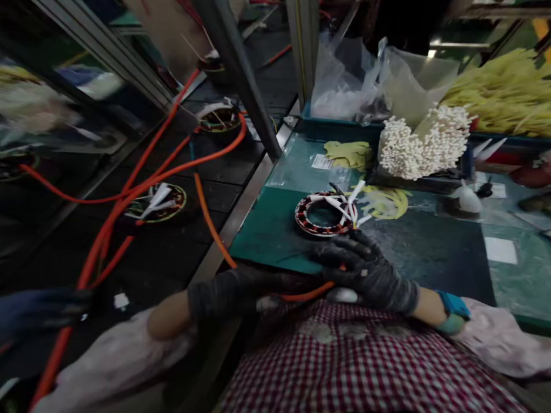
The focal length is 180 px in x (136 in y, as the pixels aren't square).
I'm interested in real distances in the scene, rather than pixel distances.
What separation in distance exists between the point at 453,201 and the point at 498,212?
0.106 meters

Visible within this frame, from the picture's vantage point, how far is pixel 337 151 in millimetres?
465

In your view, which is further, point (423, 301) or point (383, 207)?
point (383, 207)

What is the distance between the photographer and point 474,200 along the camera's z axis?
0.303 meters

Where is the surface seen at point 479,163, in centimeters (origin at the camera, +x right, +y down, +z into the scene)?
(46.5, -13.2, 35.4)

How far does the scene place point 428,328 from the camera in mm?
220

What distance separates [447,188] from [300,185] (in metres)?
0.326

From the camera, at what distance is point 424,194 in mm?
377

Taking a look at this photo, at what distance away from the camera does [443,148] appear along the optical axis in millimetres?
277

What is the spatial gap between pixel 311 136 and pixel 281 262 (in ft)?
1.420

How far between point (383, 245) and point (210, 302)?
1.068ft

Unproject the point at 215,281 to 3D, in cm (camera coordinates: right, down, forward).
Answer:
(-8.6, 14.6, 28.4)

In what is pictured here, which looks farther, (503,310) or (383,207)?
(383,207)

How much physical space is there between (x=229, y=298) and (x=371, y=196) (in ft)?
1.220

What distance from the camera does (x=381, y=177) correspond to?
39.8 centimetres

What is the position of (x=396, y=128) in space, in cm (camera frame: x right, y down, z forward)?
(21.8, -18.8, 30.6)

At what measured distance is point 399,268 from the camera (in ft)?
1.052

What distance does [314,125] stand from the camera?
0.457 metres

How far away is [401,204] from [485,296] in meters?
0.261

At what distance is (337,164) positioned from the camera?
466 mm
